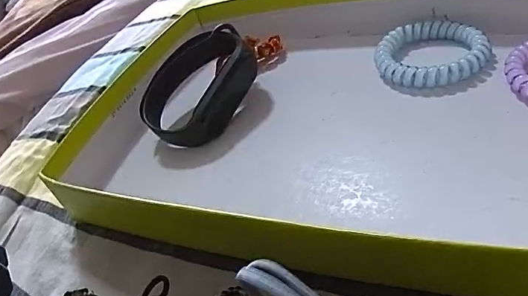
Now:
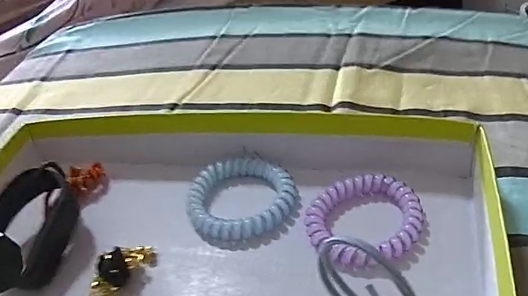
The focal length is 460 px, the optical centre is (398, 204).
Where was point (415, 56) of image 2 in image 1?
out of view
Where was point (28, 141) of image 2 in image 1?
[195, 25]
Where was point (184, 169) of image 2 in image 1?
[368, 37]
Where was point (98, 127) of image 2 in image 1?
[276, 1]
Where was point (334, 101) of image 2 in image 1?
out of view
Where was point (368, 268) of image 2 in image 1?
out of view
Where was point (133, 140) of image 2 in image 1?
[314, 11]
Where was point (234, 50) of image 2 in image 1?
out of view
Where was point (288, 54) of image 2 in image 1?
out of view
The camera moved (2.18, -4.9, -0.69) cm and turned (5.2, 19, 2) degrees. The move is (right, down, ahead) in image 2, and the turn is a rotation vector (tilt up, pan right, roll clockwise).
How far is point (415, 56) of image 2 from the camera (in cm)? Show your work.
In image 1: out of view, so can't triangulate
Depth ≈ 33.1 cm
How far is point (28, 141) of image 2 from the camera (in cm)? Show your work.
In image 1: (195, 25)
Lens distortion: too large to triangulate
Depth ≈ 22.0 cm
